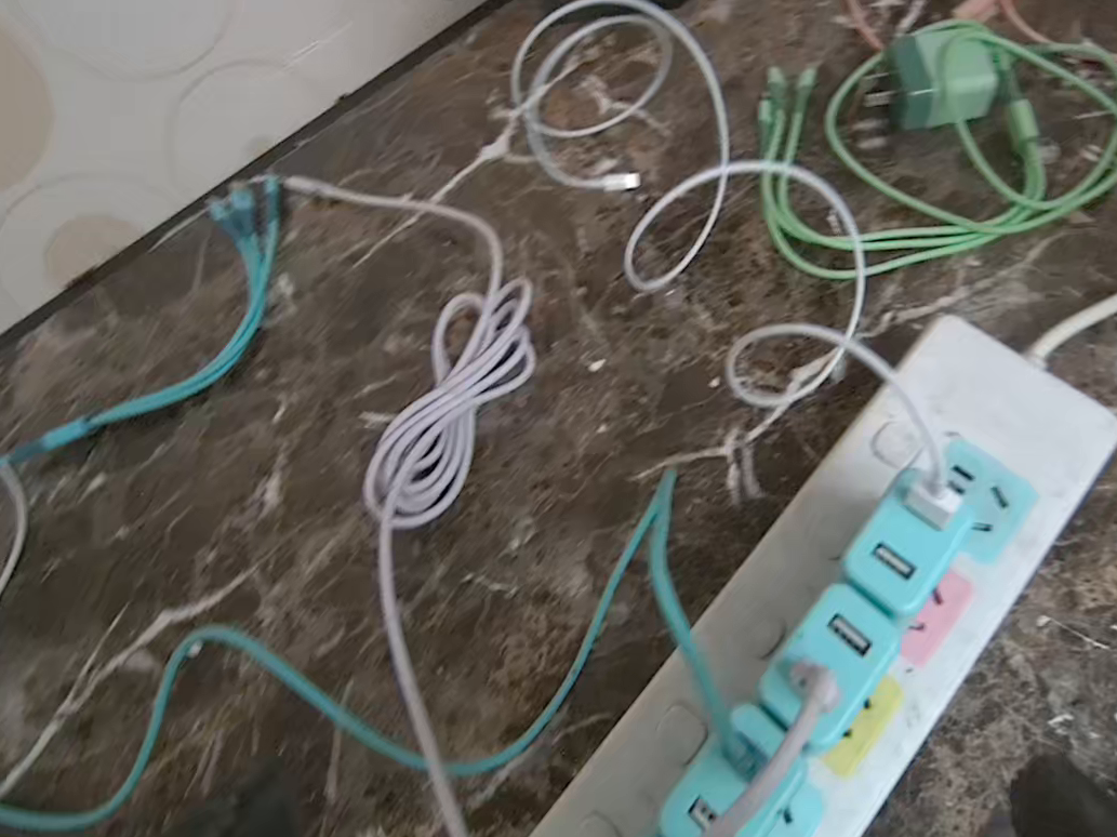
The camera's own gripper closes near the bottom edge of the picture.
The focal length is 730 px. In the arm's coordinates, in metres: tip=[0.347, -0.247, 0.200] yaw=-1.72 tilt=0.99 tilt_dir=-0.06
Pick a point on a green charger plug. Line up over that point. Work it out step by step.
Green charger plug: at (935, 77)
Spot straight below the gripper: (706, 814)
Gap right in the picture ≈ 0.123 m
Gap up in the picture ≈ 0.296 m
Picture right, in the arm's axes = (cos(yaw), sin(yaw)) = (cos(-1.72), sin(-1.72)) = (-0.149, -0.989)
Picture up, in the arm's axes = (-sin(yaw), cos(yaw)) = (0.989, -0.149)
Move = gap right · picture right + gap up · picture up = 0.123 · (-0.149, -0.989) + 0.296 · (0.989, -0.149) = (0.274, -0.166) m
Goal = tip + move = (0.347, -0.247) + (0.274, -0.166) = (0.621, -0.413) m
Length of the move = √(0.274² + (-0.166)²) = 0.320 m
Lined up before the move (within 0.02 m)? 0.320 ≥ 0.02, so no
